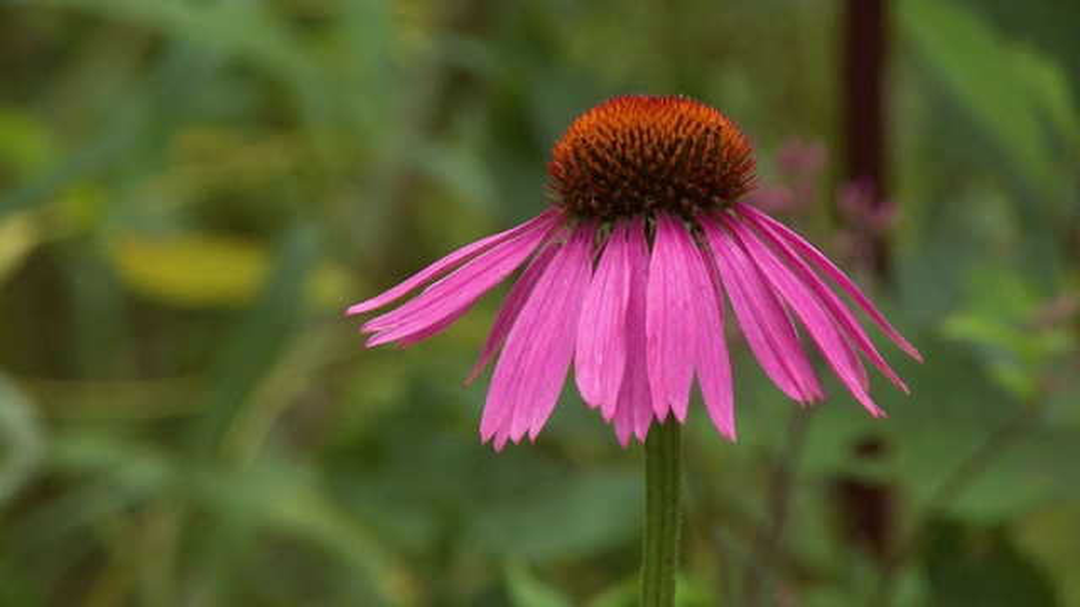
Depth estimate for the yellow leaf at (193,268), please. In centimeters, please. Number only. Answer: 77.4
Is it more than 20 cm from the camera to the drooping petal at (539,346)? Reply YES or NO. Answer: YES
How much depth separates the orange spiky center cone at (650,159) from point (360,236)? In centimeters, please. Number only. Answer: 40.2
Say whether point (928,285) sits closer to the lens than point (154,351) does. Reply YES or NO. Answer: YES
